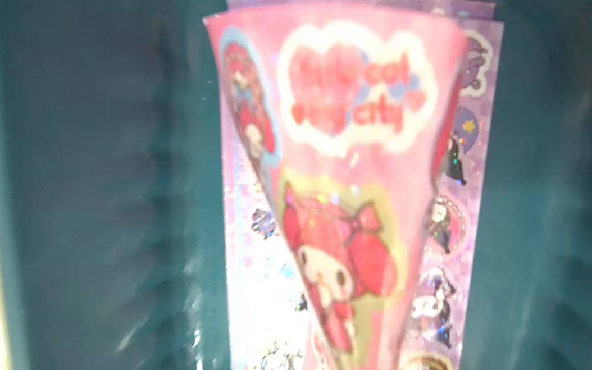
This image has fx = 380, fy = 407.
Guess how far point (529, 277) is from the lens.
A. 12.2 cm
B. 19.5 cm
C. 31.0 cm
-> A
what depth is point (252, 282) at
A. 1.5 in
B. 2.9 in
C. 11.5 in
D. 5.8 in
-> D
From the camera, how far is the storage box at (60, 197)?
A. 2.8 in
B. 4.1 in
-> B
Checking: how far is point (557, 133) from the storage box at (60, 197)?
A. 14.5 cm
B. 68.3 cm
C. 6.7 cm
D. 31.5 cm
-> A
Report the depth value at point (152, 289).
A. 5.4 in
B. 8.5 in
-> A
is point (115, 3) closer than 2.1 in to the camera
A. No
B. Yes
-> A
